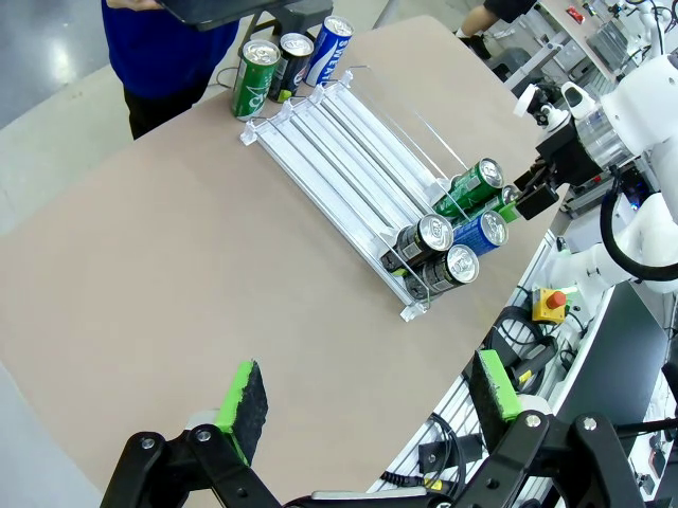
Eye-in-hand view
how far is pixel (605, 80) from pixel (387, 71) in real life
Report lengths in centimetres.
Going straight from pixel (387, 71) to pixel (605, 80) covers 206.6 cm.
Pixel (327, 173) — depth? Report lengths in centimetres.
From the viewpoint of this photo, pixel (327, 173) is 58.6 cm away.
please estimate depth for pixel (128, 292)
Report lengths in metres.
The camera is separated from pixel (128, 292) by 0.437 m.
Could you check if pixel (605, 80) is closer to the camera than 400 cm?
Yep
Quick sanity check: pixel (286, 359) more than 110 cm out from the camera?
Nope
